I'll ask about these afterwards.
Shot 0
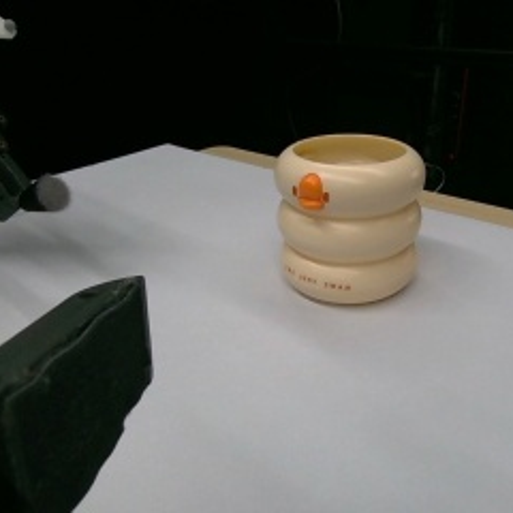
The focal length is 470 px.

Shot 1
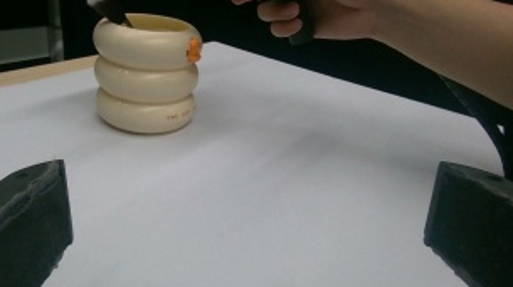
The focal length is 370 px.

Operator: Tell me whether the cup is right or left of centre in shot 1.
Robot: left
